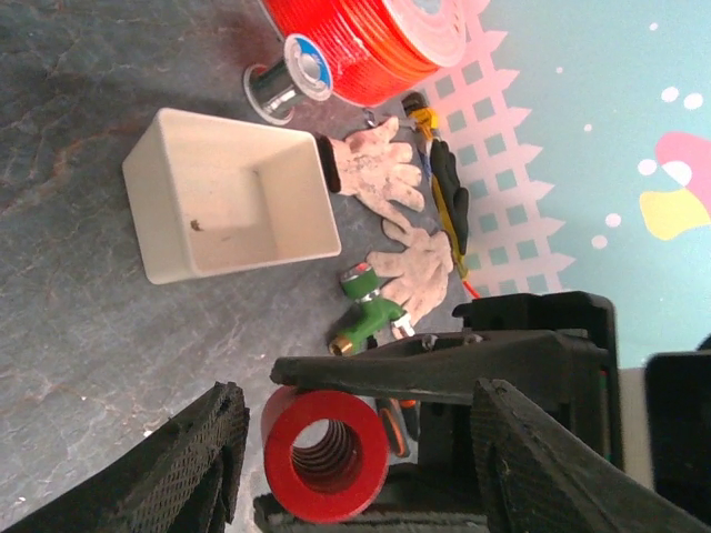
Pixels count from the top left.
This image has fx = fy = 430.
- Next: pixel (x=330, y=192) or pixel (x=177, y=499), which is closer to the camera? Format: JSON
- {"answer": "pixel (x=177, y=499)"}
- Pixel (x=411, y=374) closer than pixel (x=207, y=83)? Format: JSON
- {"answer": true}
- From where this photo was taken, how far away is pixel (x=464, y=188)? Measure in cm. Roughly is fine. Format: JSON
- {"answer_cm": 77}
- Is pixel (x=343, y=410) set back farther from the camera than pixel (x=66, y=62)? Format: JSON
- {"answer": false}
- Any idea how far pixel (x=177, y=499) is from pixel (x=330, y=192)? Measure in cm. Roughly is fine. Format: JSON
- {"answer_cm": 44}
